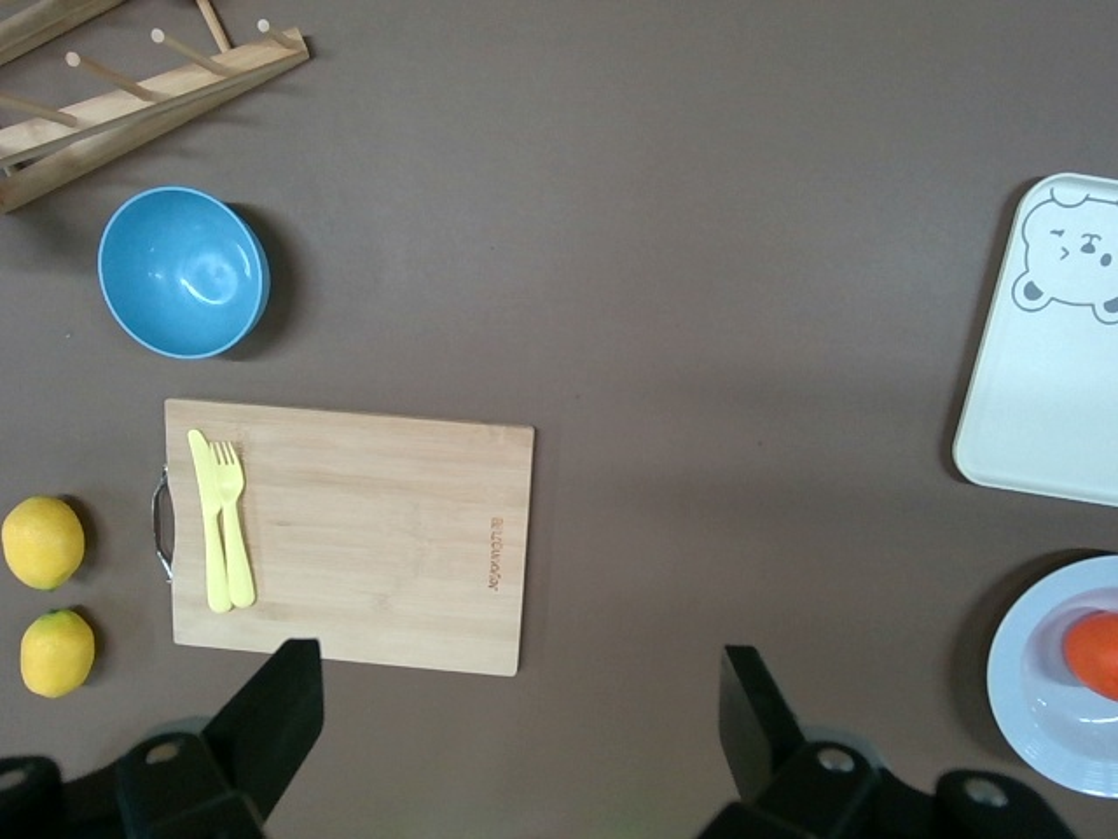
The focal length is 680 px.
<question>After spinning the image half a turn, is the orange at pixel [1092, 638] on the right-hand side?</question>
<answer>No.</answer>
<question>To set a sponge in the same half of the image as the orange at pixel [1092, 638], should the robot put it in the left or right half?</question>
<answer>Right.</answer>
